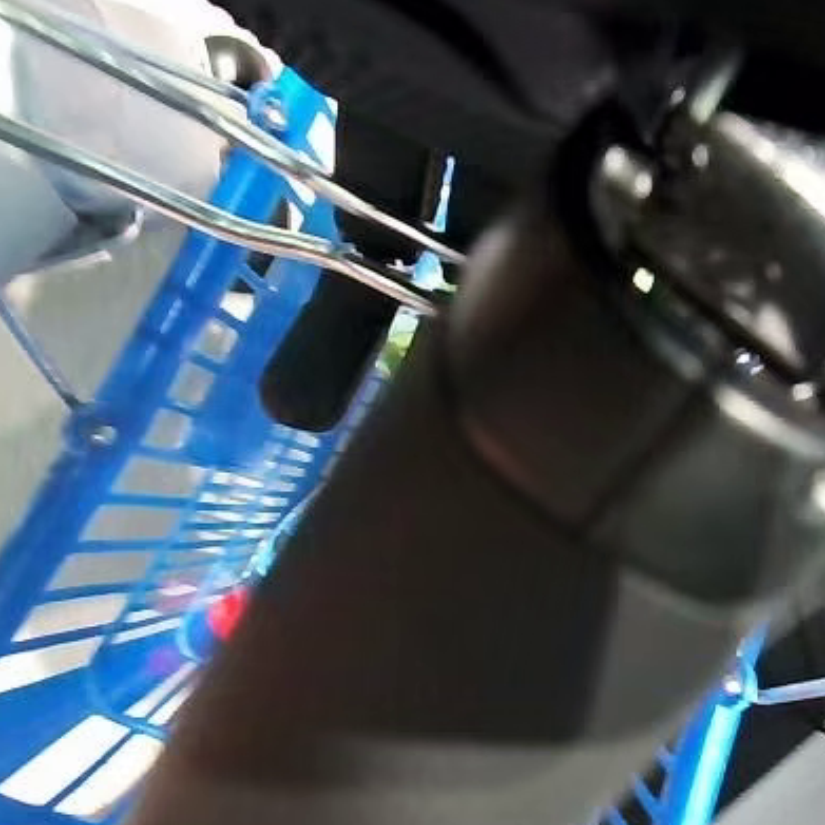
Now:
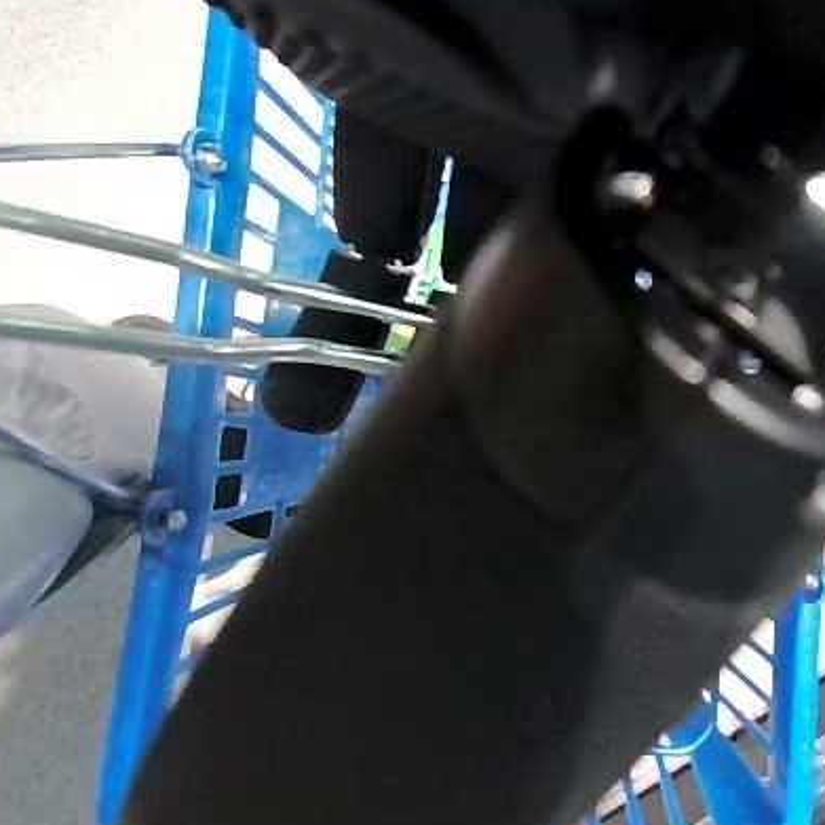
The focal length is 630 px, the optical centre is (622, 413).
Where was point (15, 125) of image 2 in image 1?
out of view
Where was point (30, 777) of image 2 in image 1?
out of view
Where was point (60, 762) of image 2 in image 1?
out of view
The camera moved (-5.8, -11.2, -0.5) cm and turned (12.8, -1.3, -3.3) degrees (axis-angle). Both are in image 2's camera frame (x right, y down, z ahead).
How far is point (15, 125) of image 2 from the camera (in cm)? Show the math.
In image 1: out of view, so can't triangulate
Estimated depth ≈ 43.5 cm
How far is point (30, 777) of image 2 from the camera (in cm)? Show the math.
In image 1: out of view, so can't triangulate
Estimated depth ≈ 42.0 cm
